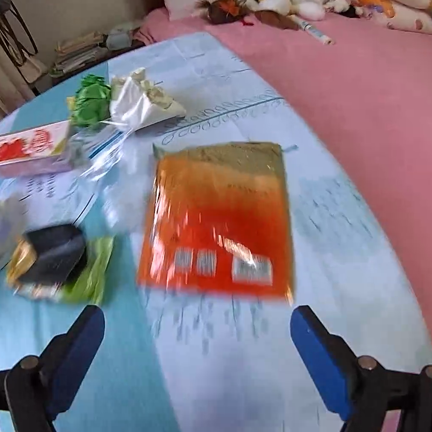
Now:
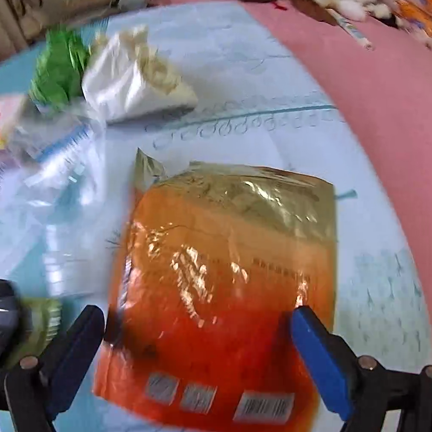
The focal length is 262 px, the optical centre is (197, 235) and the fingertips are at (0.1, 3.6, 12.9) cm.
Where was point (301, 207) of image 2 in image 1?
[258, 159]
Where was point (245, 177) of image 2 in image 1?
[220, 148]
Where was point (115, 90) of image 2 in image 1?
[134, 110]
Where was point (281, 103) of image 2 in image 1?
[241, 103]
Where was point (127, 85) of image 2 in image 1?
[141, 106]
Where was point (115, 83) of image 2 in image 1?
[133, 106]
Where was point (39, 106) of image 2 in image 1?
[78, 128]
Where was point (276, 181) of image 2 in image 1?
[241, 148]
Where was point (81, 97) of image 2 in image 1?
[109, 118]
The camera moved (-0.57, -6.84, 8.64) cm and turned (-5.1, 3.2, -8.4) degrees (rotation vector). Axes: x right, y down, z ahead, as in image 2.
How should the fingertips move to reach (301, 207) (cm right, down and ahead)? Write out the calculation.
Match in image 1: (258, 159)
Lens distortion: too large to triangulate
Depth ≈ 13.7 cm
Right of the camera ≈ 5.8 cm
Down from the camera ≈ -1.6 cm
From the fingertips = (right, down, depth) - fingertips = (5.8, -1.6, 13.7) - (0.1, 3.6, 12.9) = (5.7, -5.2, 0.8) cm
Would the fingertips close on that exact spot? no
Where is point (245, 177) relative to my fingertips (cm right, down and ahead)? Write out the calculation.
Match in image 1: (220, 148)
Lens distortion: too large to triangulate
Depth ≈ 13.9 cm
Right of the camera = (x - centre x) × depth / focal length = (245 - 197) × 13.9 / 262 = 2.5 cm
Down from the camera = (y - centre y) × depth / focal length = (177 - 235) × 13.9 / 262 = -3.1 cm
From the fingertips = (right, down, depth) - fingertips = (2.5, -3.1, 13.9) - (0.1, 3.6, 12.9) = (2.4, -6.7, 1.0) cm
Would the fingertips close on that exact spot? no
